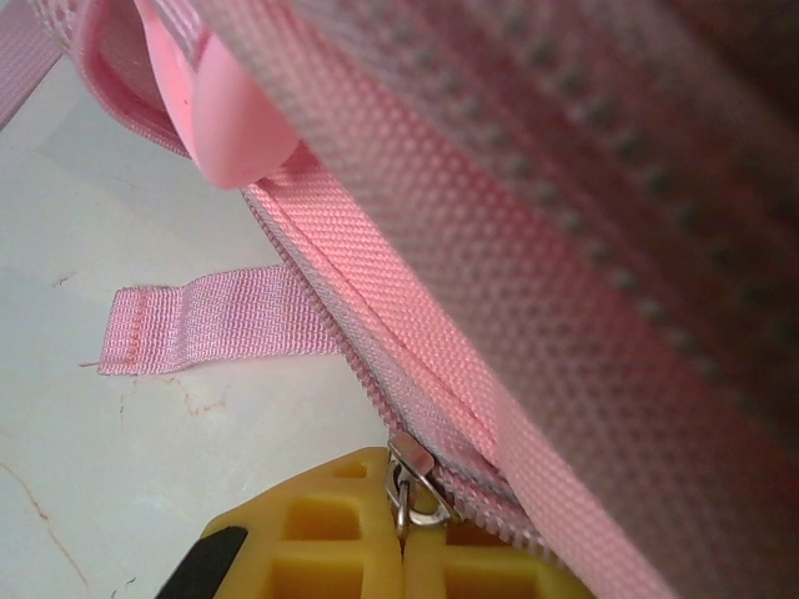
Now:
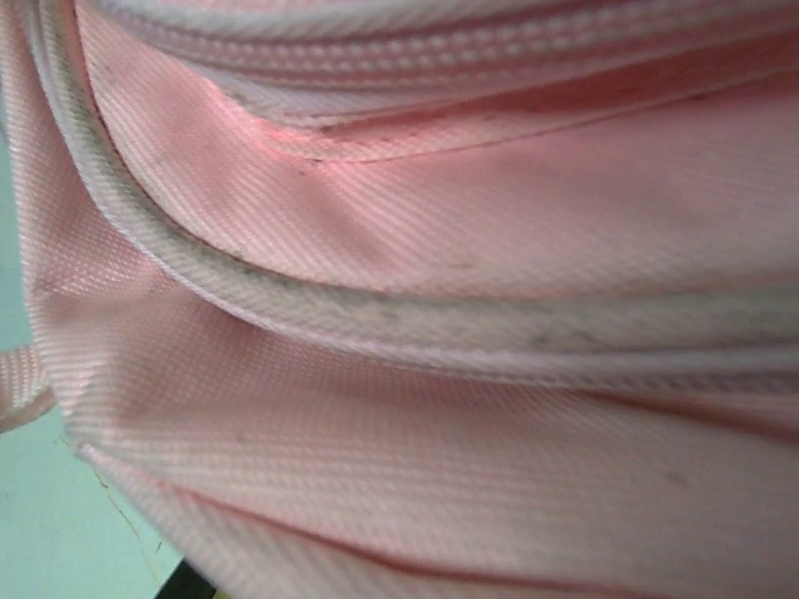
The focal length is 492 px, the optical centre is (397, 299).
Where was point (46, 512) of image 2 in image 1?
out of view
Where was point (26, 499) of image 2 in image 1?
out of view
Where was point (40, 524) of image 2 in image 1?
out of view
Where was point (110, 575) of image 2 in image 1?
out of view
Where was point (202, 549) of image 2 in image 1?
on the gripper
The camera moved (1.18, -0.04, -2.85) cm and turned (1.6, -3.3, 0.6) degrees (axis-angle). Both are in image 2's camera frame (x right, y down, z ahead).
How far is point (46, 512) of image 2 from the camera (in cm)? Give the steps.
Same point in image 1: out of view, so can't triangulate
Estimated depth: about 17.1 cm
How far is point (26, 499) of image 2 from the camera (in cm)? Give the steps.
Same point in image 1: out of view, so can't triangulate
Estimated depth: about 17.8 cm
